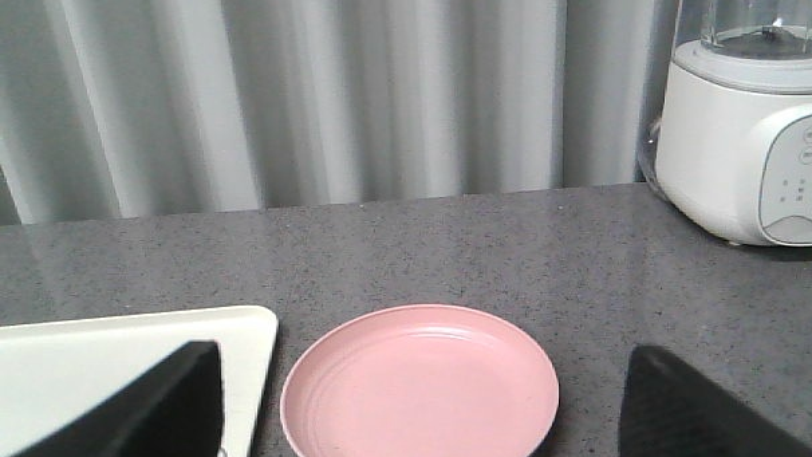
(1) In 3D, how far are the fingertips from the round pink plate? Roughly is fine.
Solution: roughly 15 inches
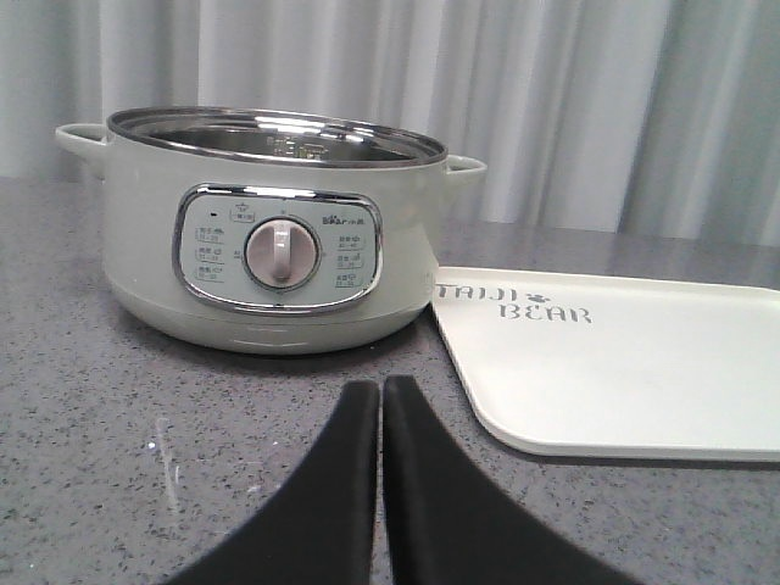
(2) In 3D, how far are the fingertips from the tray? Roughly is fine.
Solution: roughly 13 inches
